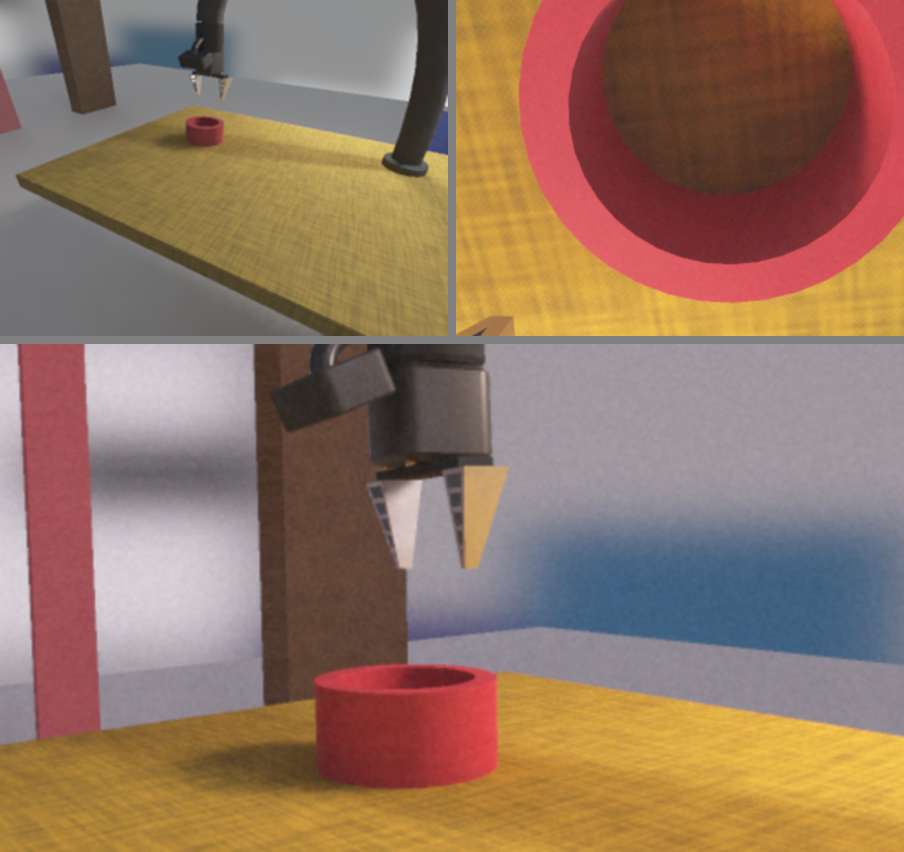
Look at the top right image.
### is the point at <875, 237> behind the point at <544, 329> depth-wise
no

### Distance of the point at <774, 41> from the lens?
18.2 centimeters

### please estimate depth for the point at <863, 269>
20.5 centimeters

